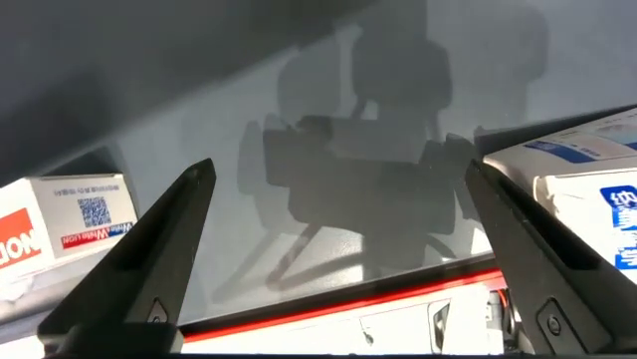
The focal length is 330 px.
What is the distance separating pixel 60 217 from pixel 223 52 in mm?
123

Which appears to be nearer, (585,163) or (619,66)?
(585,163)

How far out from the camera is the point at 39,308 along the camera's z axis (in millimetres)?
246

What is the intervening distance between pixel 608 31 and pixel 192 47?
202 mm

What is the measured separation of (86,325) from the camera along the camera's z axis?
6.3cm

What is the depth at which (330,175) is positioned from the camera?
17.3 centimetres

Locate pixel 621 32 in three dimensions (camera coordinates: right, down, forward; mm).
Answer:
(124, -63, 134)

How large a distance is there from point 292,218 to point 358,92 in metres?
0.07

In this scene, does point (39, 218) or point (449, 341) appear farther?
point (449, 341)

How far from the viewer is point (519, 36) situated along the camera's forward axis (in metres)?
0.14

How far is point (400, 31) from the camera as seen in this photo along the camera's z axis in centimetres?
16.0

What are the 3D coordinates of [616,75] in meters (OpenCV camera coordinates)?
(0.123, -0.046, 0.136)

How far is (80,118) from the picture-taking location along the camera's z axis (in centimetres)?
21.3

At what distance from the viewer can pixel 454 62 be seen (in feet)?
0.50

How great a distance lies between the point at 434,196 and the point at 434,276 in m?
0.04

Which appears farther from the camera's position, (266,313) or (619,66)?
(266,313)

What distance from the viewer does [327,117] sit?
0.17 meters

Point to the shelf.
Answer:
(398,239)
